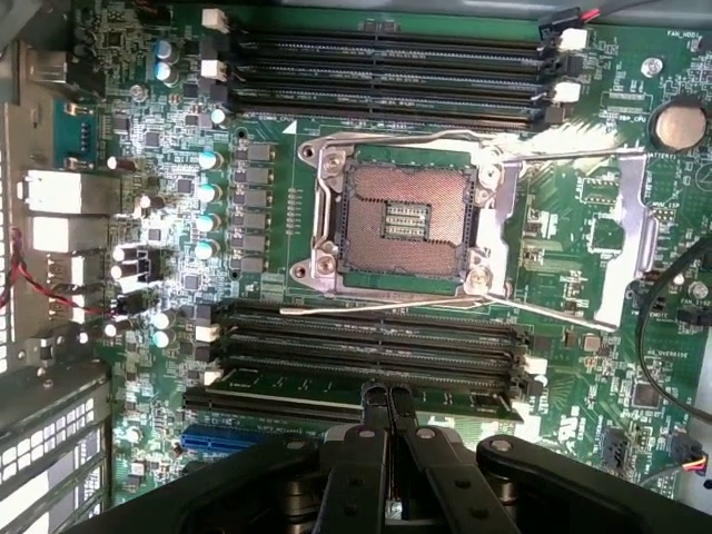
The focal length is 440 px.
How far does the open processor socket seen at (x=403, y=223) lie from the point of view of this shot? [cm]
20.2
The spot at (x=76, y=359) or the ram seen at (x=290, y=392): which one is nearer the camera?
ram seen at (x=290, y=392)
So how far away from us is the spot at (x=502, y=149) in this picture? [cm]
19.2
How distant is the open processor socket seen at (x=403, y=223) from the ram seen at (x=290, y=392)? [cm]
9.0
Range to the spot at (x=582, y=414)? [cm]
20.7
